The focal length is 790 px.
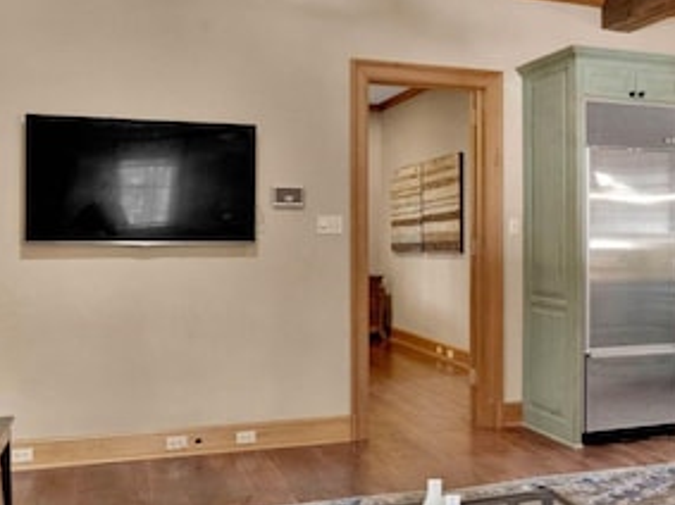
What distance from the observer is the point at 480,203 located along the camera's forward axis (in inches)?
200

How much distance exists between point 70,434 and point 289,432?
1181mm

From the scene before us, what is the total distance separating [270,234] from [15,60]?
162 cm

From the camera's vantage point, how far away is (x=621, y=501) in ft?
11.5

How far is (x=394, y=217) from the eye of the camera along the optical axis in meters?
9.01

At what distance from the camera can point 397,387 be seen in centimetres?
641

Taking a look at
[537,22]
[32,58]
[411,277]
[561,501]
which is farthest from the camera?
[411,277]

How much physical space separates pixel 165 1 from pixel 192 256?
4.70 feet

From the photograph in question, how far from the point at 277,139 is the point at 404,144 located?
4213mm

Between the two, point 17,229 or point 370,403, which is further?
point 370,403

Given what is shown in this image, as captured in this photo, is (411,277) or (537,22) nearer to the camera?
(537,22)

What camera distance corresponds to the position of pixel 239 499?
376cm

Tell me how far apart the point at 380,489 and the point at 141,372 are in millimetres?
1522

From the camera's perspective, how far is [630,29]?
5045 mm

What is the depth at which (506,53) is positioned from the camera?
199 inches

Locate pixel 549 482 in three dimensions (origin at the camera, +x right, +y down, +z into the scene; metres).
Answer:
(1.05, 1.13, 3.81)

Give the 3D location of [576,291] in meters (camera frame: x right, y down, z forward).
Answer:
(1.43, 0.23, 4.58)

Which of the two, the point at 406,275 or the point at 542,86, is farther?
the point at 406,275

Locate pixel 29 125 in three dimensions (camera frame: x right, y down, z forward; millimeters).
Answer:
(-1595, -672, 4309)

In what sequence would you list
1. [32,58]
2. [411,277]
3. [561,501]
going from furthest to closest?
[411,277] → [32,58] → [561,501]

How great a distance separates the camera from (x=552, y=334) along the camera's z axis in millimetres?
4827

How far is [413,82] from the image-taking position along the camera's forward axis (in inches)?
195

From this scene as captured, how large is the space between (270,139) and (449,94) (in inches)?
127
